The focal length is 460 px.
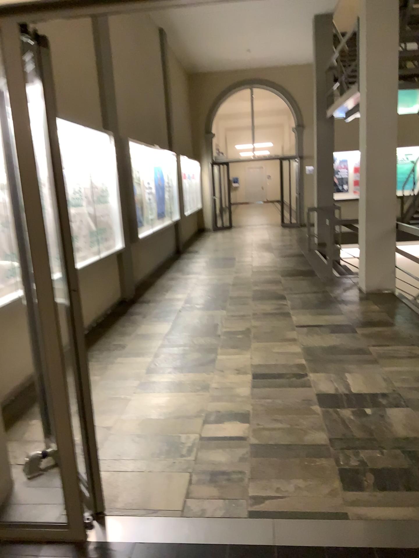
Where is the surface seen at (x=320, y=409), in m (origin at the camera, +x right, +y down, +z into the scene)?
(0.72, 0.88, 2.99)

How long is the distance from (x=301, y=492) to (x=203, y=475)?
0.51m

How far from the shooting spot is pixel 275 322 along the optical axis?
476 cm

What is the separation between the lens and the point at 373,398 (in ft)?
10.2

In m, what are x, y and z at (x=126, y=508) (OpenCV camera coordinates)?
(-0.38, 1.10, 2.17)

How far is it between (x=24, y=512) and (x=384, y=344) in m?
3.08

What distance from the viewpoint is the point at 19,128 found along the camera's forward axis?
5.67ft

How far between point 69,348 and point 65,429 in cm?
34

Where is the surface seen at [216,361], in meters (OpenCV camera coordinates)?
(0.06, 0.75, 3.90)

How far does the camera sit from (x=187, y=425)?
2.90 m

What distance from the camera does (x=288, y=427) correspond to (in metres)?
2.80

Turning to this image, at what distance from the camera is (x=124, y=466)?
2486 millimetres

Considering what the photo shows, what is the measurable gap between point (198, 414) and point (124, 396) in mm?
626

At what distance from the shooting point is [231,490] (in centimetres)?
226

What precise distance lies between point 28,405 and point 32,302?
1.65 ft

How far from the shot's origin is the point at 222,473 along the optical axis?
7.89 feet

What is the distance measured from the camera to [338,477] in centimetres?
230
